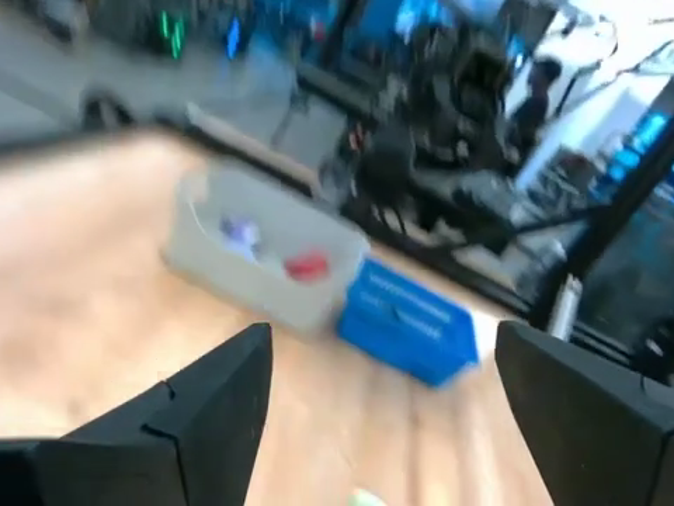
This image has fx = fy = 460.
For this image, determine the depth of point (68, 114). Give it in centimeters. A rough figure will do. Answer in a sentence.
It's about 261 cm away.
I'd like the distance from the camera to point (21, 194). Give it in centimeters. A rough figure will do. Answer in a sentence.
It's about 45 cm away.
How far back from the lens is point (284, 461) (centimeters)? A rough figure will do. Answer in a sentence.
It's roughly 33 cm from the lens.
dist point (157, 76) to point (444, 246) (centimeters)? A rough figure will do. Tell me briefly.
About 397 cm, straight-line.
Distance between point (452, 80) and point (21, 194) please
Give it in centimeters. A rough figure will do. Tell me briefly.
Around 46 cm, point to point.
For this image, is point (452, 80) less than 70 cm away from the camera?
Yes
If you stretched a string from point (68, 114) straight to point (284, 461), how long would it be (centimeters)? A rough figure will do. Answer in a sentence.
The distance is about 289 cm.
